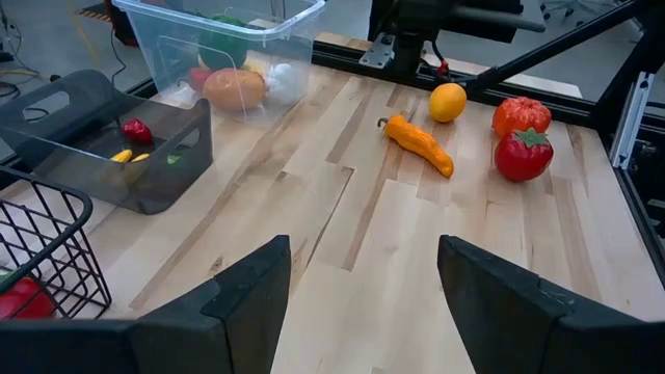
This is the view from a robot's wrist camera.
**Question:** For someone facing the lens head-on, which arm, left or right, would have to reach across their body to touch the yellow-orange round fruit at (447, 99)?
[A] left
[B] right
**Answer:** B

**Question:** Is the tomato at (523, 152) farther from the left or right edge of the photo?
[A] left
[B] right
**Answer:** A

